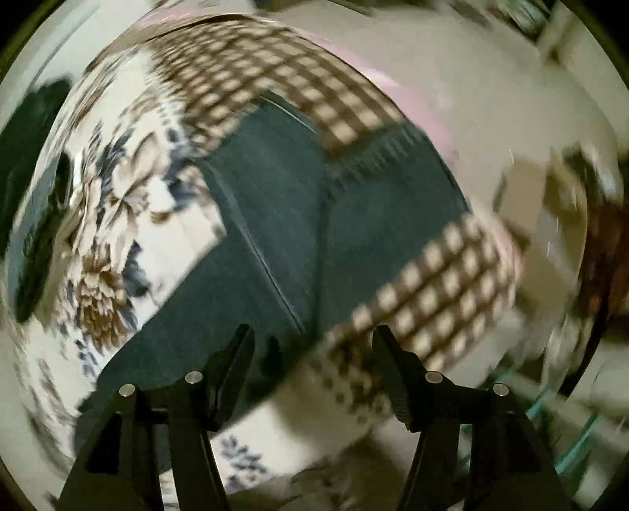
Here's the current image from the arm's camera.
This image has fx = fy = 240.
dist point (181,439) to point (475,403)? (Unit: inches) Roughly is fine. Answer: 4 inches
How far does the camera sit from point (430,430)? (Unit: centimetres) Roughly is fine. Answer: 5 centimetres
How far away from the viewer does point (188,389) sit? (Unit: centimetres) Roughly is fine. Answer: 7 centimetres
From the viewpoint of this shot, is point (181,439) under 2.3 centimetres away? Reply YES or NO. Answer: NO
